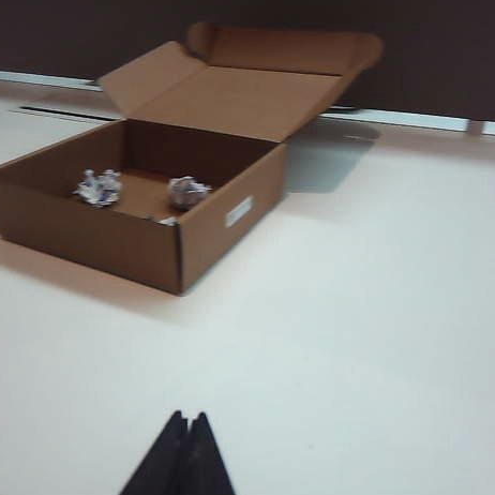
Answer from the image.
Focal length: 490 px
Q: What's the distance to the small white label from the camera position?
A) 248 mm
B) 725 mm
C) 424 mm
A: C
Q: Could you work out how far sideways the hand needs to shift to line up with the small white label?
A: 9 mm to the right.
